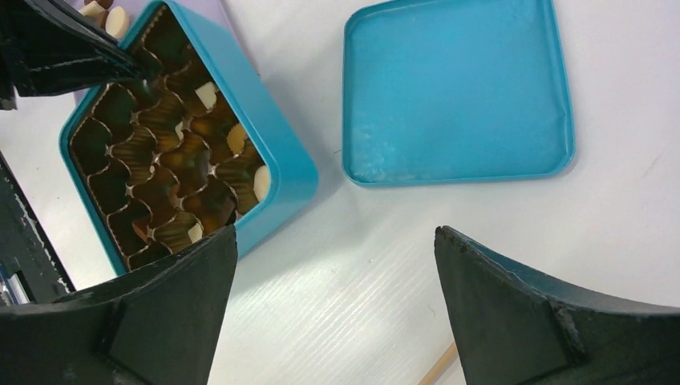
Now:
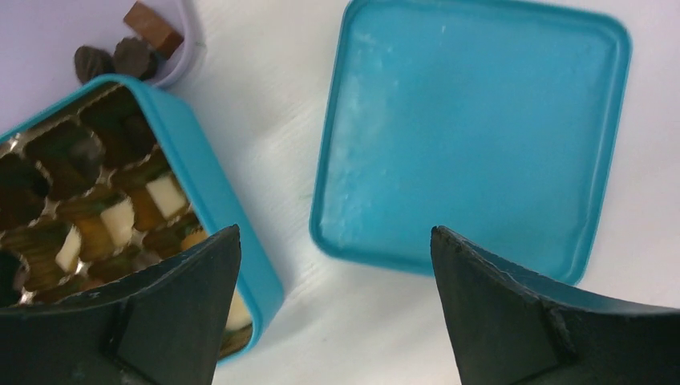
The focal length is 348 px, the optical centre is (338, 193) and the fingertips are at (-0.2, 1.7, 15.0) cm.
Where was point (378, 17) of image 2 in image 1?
[369, 27]
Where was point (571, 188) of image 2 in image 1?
[543, 93]
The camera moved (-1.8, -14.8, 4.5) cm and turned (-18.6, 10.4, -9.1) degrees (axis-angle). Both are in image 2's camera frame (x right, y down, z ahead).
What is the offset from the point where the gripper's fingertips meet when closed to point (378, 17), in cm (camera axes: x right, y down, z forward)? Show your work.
Same point in image 1: (369, 27)
Lens distortion: small
With the camera's turn undone = (369, 27) rotated by (18.6, -10.4, 9.1) degrees = (348, -137)
Shift in y = -137 - 17 = -154 px
Pixels from centre = -137 - 193 = -330 px
Depth = (focal length · move down - pixels from centre · move ahead) / shift = (348 · (-14.8) - (-330) · 4.5) / (-154) = (-5150.4 - (-1485)) / (-154) = -3665.4 / (-154) = 23.8 cm
Right of the camera ≈ 2.8 cm
Down from the camera ≈ -12.2 cm
Offset = (right, down, depth) - fingertips = (2.8, -12.2, 23.8) - (-0.2, 1.7, 15.0) = (3.0, -13.9, 8.8) cm
Between the fingers? no
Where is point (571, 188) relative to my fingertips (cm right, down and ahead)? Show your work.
Same point in image 1: (543, 93)
Lens distortion: small
With the camera's turn undone = (543, 93) rotated by (18.6, -10.4, 9.1) degrees = (509, 3)
Shift in y = 3 - 188 = -185 px
Pixels from centre = 3 - 193 = -190 px
Depth = (focal length · move down - pixels from centre · move ahead) / shift = (348 · (-14.8) - (-190) · 4.5) / (-185) = (-5150.4 - (-855)) / (-185) = -4295.4 / (-185) = 23.2 cm
Right of the camera ≈ 15.7 cm
Down from the camera ≈ -0.3 cm
Offset = (right, down, depth) - fingertips = (15.7, -0.3, 23.2) - (-0.2, 1.7, 15.0) = (15.9, -2.0, 8.2) cm
Between the fingers? no
